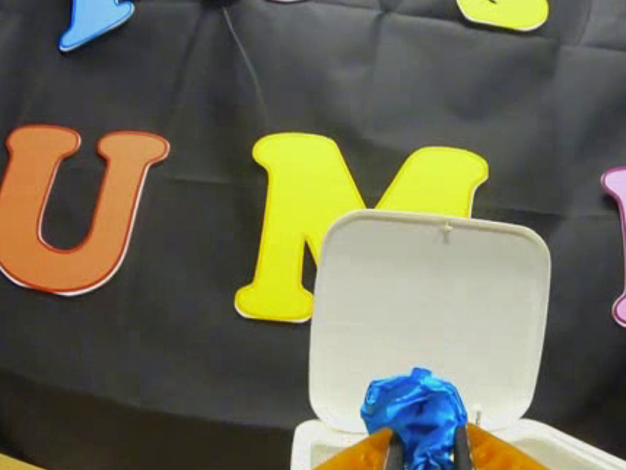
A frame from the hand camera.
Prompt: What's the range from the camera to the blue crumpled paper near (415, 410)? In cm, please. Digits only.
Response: 14.1

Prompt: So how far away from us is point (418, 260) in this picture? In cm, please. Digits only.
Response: 32.8

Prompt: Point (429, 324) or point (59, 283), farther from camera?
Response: point (59, 283)

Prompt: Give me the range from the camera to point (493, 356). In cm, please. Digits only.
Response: 32.8

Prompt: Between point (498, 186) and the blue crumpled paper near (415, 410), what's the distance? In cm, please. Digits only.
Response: 55.3

